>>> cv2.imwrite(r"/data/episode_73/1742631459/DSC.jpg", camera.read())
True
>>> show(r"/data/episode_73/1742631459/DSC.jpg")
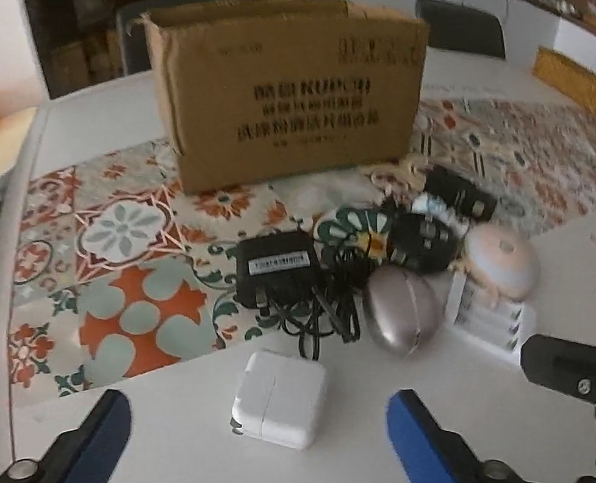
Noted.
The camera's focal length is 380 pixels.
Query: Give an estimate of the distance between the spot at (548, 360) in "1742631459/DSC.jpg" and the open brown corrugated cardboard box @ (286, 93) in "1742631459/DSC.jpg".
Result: Around 255 mm.
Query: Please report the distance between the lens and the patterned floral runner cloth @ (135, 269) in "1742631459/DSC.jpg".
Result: Around 262 mm.
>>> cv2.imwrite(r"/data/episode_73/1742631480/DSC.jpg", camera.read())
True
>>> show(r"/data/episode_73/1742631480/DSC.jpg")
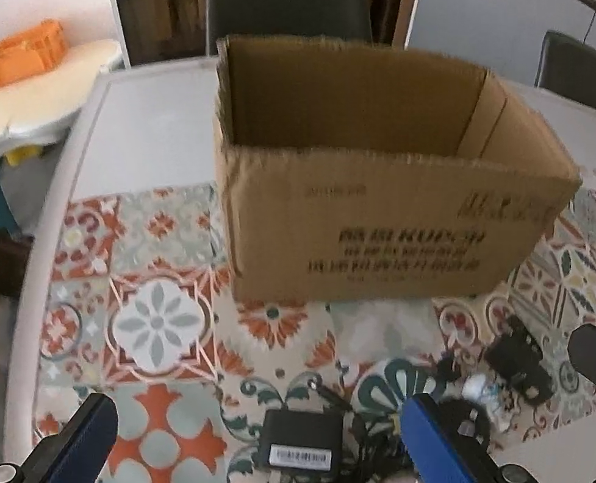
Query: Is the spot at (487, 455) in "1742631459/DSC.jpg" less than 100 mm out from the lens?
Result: Nope.
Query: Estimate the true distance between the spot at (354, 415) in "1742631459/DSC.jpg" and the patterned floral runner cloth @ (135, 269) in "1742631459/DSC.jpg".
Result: Around 186 mm.
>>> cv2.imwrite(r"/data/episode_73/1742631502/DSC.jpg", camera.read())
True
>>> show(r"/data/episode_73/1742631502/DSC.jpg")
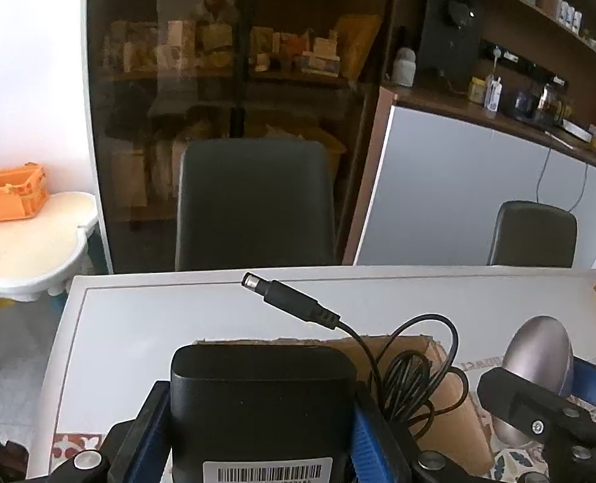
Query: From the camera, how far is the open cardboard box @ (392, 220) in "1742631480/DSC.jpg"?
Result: Around 215 mm.
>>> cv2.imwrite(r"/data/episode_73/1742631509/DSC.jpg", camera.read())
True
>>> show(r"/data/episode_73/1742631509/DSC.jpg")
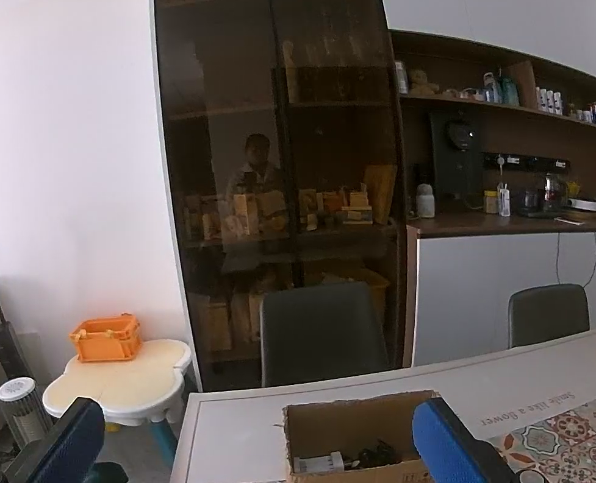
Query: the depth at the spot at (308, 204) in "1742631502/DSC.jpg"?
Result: Around 936 mm.
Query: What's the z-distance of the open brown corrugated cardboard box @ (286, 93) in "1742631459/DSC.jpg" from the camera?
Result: Around 283 mm.
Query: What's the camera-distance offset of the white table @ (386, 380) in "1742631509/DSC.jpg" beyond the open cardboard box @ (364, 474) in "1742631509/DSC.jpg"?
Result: Around 447 mm.
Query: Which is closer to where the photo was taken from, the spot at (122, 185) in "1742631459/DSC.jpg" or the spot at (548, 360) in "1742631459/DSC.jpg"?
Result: The spot at (548, 360) in "1742631459/DSC.jpg".
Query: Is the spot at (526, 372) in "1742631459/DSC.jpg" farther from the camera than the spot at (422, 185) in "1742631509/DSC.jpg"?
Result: Nope.
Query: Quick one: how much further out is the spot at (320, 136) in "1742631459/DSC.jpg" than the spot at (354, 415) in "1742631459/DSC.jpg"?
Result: Around 131 mm.
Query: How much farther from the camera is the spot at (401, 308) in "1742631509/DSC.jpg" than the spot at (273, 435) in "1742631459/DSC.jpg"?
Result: 1300 mm.
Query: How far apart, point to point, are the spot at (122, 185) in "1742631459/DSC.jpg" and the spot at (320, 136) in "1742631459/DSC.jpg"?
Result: Around 195 mm.
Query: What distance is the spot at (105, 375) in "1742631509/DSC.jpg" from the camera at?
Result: Around 1314 mm.
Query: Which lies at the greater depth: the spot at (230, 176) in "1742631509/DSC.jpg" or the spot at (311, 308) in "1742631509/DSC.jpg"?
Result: The spot at (230, 176) in "1742631509/DSC.jpg".
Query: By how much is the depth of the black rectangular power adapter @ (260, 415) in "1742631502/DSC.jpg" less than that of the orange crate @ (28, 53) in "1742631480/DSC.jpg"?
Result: 843 mm.
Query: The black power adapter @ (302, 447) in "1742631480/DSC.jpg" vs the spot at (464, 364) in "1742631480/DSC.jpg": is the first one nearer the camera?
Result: Yep.
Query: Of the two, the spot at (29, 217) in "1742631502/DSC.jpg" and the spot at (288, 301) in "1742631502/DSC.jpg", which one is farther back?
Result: The spot at (29, 217) in "1742631502/DSC.jpg".
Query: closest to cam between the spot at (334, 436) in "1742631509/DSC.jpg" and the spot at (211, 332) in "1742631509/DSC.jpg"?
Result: The spot at (334, 436) in "1742631509/DSC.jpg".
